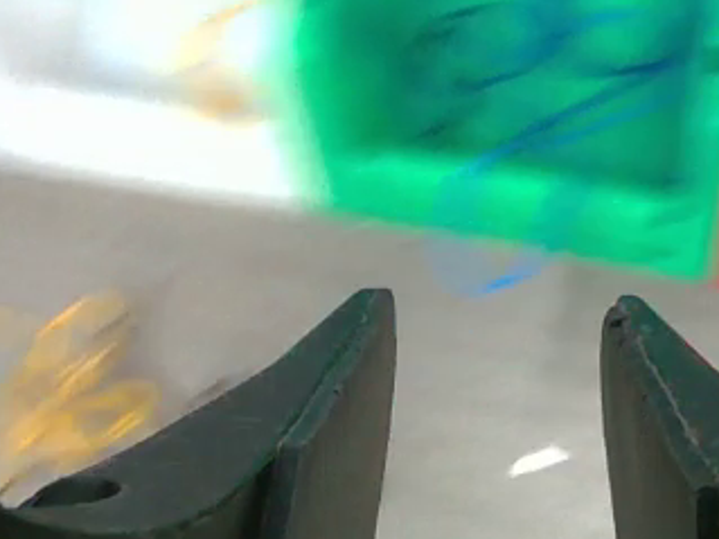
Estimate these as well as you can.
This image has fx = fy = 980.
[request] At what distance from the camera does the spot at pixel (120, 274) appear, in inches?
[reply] About 14.4 in.
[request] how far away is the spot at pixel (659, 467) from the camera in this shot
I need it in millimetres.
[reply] That's 86 mm.
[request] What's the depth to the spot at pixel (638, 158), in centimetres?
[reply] It's 28.5 cm away.
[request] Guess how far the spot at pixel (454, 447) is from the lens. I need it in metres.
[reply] Around 0.324 m.
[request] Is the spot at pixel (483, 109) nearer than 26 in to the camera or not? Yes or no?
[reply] Yes
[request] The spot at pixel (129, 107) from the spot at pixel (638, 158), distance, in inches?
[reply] Around 6.2 in, point to point.
